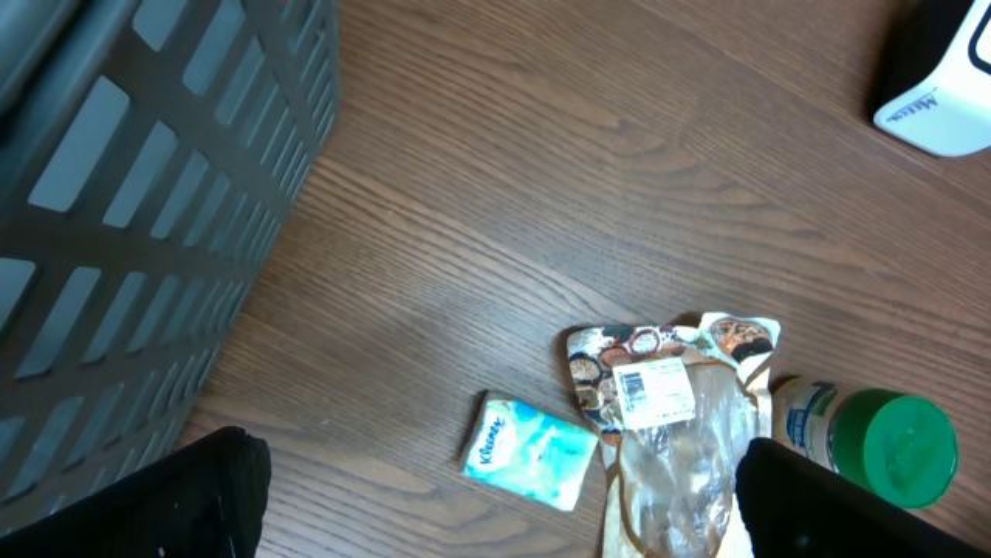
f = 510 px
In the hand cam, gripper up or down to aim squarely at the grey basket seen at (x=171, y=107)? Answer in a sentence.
To point right at the grey basket seen at (x=171, y=107), the image-frame shift for the gripper is up.

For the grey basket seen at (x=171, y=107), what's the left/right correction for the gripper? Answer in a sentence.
In the left-right direction, the grey basket seen at (x=171, y=107) is displaced from the claw by 7.5 cm left.

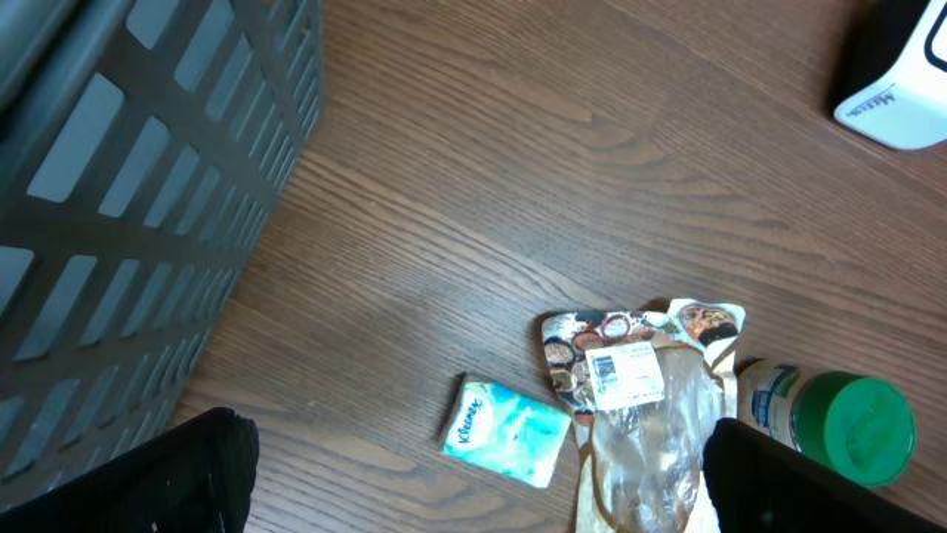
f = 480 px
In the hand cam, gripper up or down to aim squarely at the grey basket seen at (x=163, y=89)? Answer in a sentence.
To point right at the grey basket seen at (x=163, y=89), the image-frame shift for the gripper is up.

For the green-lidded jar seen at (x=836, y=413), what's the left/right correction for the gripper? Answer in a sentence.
In the left-right direction, the green-lidded jar seen at (x=836, y=413) is displaced from the claw by 22.0 cm right.

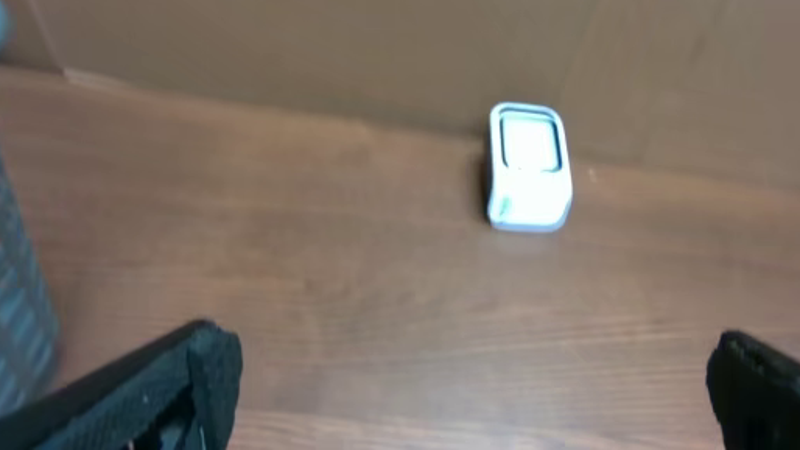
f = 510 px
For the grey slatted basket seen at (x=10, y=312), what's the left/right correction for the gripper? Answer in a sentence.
In the left-right direction, the grey slatted basket seen at (x=10, y=312) is displaced from the claw by 27.2 cm left.

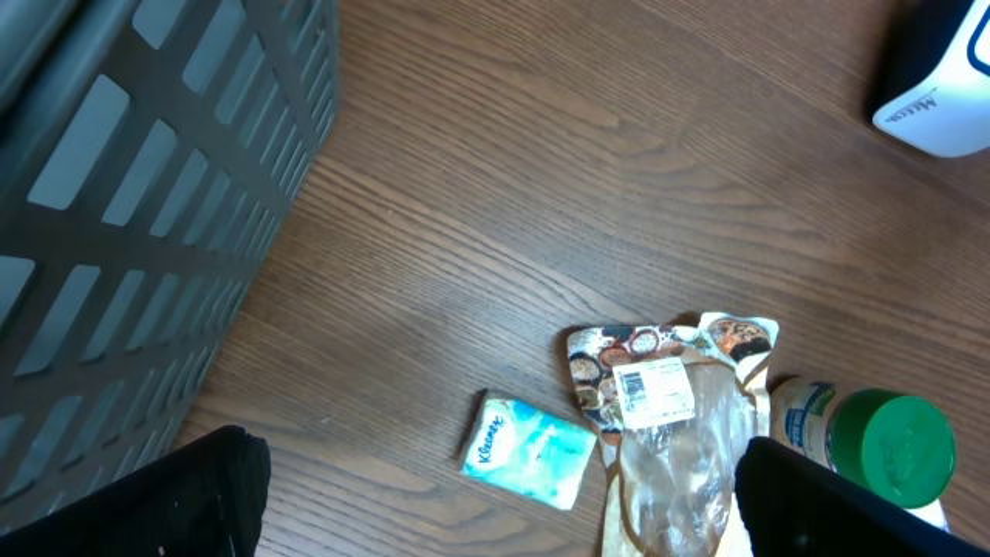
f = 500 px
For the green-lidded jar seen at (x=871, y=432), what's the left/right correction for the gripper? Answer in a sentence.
In the left-right direction, the green-lidded jar seen at (x=871, y=432) is displaced from the claw by 21.8 cm right.

